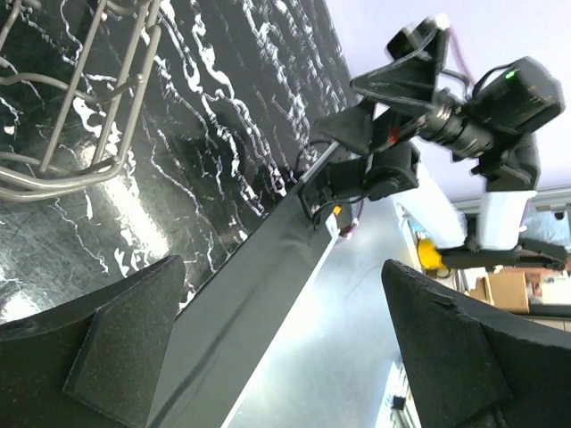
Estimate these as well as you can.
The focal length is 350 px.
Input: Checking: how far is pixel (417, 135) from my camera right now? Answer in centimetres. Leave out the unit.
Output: 39.7
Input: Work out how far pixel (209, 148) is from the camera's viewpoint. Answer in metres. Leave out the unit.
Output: 0.385
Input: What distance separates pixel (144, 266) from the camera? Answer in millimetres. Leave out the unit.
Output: 306
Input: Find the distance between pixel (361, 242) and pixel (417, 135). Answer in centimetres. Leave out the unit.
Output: 31.4
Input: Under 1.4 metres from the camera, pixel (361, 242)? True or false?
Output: true
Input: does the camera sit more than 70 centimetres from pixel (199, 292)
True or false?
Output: false
